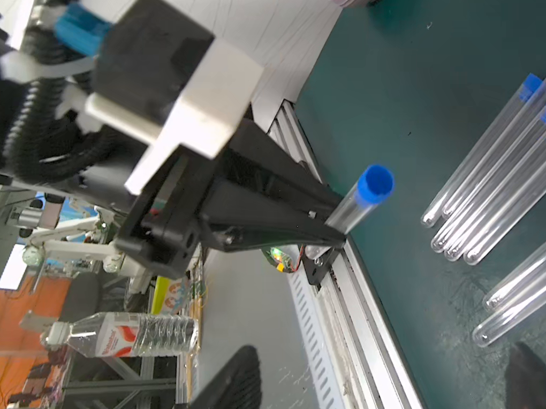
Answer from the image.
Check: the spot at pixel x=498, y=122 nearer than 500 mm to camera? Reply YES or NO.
YES

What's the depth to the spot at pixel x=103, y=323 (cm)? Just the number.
75.4

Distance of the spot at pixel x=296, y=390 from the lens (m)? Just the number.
0.461

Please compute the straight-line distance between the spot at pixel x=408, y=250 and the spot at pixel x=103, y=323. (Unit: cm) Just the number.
59.6

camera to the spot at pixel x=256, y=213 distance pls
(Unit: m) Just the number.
0.190

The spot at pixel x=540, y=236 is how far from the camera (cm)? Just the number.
22.2

